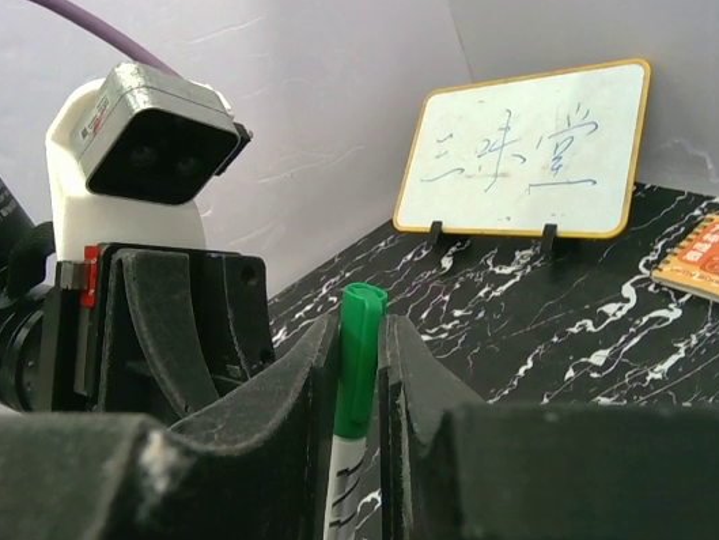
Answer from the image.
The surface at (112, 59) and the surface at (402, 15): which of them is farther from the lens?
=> the surface at (402, 15)
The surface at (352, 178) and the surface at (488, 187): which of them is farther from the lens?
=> the surface at (352, 178)
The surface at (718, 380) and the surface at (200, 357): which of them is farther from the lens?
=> the surface at (718, 380)
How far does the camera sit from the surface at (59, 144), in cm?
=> roughly 18.4 cm
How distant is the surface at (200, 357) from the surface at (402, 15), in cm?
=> roughly 69.8 cm
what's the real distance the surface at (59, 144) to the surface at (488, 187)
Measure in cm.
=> roughly 52.2 cm
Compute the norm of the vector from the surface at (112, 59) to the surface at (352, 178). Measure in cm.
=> roughly 33.8 cm
